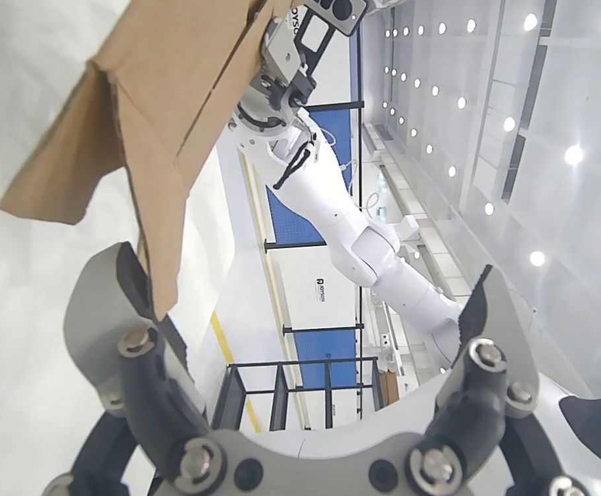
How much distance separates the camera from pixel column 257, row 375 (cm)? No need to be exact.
279 cm

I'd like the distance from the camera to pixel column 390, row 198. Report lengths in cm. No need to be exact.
647 cm

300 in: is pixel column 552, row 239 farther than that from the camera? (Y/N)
N

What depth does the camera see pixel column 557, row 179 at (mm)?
3619 mm

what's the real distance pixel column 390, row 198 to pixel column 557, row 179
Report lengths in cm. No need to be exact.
314 cm

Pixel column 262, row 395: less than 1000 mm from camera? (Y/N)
N

